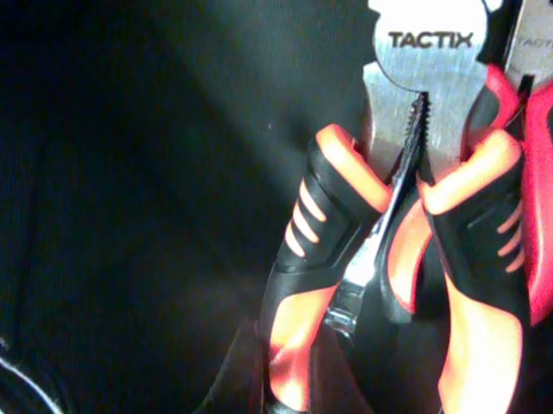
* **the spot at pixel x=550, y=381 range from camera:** 0.13 m
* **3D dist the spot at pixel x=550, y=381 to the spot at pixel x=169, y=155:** 0.16 m
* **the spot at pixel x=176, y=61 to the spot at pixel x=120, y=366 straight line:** 0.10 m
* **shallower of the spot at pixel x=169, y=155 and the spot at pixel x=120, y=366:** the spot at pixel x=120, y=366
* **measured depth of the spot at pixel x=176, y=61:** 0.13 m
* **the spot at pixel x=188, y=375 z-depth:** 0.11 m
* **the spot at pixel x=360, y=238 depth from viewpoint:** 0.09 m
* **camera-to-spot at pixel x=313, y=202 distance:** 0.08 m
